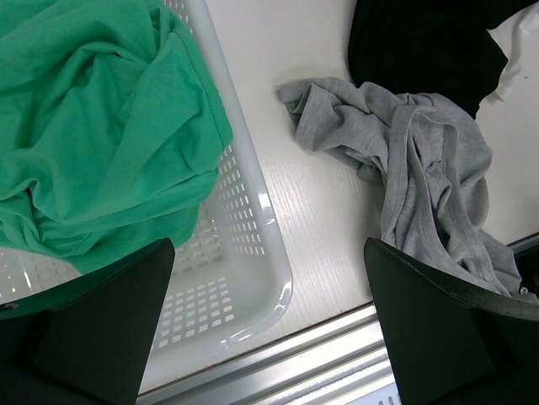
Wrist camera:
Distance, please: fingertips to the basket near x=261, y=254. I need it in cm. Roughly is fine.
About 11cm.

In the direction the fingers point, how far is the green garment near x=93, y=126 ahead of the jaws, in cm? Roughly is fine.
About 10cm.

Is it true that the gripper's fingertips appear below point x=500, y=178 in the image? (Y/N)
Y.

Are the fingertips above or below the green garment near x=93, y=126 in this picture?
Below.

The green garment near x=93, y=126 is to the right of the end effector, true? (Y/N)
N.

